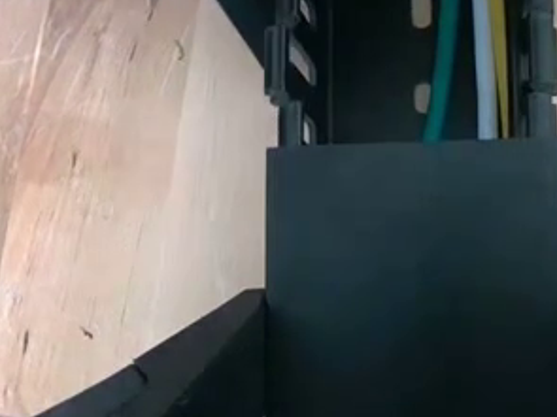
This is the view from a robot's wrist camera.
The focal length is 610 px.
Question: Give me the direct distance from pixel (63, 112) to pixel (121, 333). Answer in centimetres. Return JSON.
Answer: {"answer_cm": 6.2}

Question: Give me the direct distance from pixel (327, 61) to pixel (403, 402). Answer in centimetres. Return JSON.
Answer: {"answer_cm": 8.7}

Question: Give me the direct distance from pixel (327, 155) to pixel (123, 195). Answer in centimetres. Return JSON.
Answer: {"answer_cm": 8.0}

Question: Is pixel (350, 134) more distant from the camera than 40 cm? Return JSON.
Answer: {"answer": false}

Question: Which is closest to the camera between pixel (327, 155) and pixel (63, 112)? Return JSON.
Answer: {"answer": "pixel (327, 155)"}

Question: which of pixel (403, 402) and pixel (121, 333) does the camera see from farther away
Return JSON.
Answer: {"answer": "pixel (121, 333)"}

